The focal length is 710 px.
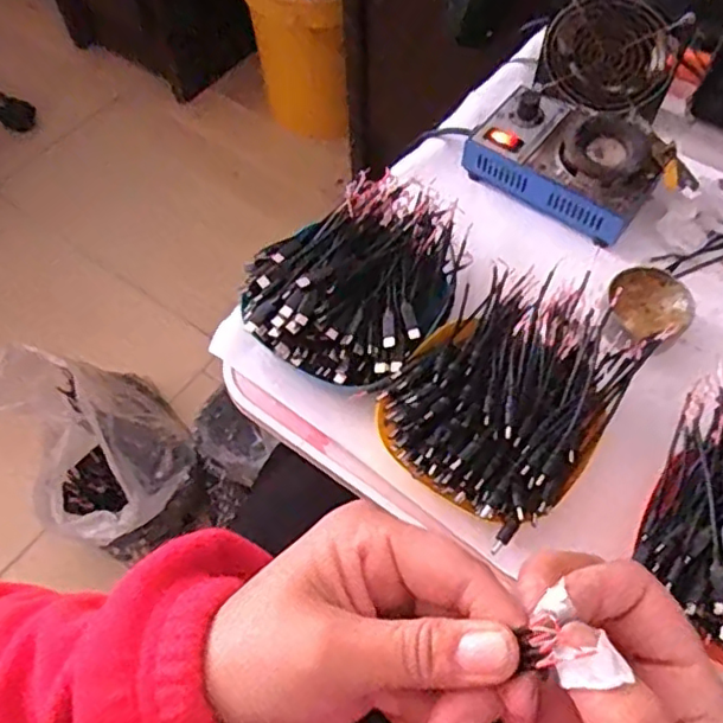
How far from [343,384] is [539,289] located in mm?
158

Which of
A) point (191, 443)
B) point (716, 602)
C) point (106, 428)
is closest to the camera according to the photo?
point (716, 602)

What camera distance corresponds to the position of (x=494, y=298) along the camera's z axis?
1.717 ft

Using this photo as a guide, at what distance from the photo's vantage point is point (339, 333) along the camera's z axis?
1.595 feet

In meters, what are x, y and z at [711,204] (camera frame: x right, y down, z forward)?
(0.291, -0.130, 0.590)

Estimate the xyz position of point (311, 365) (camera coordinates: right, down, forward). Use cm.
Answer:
(-3.6, 0.3, 50.8)

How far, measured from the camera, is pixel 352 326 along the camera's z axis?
1.602 ft

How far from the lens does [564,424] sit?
0.456m

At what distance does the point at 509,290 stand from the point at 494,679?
0.350 m

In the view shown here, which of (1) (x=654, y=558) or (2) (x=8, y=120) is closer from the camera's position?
(1) (x=654, y=558)

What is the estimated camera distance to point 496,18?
0.804 meters

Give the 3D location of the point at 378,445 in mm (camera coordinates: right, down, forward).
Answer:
(12, 56, 478)

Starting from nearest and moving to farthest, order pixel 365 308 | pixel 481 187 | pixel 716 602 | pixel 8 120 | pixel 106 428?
pixel 716 602 < pixel 365 308 < pixel 481 187 < pixel 106 428 < pixel 8 120

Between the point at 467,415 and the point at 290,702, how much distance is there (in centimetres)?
25.1

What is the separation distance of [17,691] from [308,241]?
356 millimetres

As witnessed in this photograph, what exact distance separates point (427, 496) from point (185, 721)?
0.256 m

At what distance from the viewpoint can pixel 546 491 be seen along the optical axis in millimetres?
441

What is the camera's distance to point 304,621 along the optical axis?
0.226 m

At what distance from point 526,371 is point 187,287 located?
1.189 metres

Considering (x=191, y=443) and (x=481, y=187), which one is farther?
(x=191, y=443)

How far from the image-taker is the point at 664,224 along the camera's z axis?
22.94 inches

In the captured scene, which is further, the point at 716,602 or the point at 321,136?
the point at 321,136

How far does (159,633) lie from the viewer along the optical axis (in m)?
0.241
